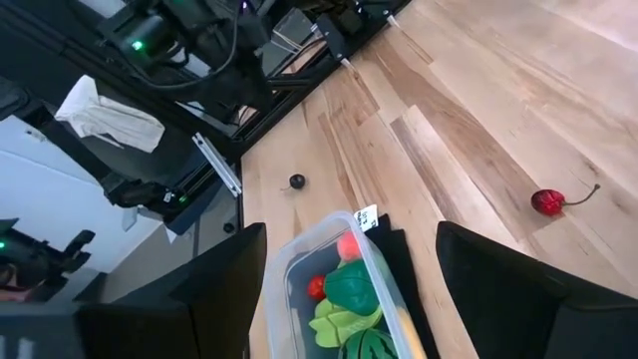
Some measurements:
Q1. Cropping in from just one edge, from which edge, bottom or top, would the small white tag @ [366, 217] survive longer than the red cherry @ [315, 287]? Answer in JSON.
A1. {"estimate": "bottom"}

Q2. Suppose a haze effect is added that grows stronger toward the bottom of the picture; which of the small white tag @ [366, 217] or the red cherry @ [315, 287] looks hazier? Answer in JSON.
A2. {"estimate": "the red cherry"}

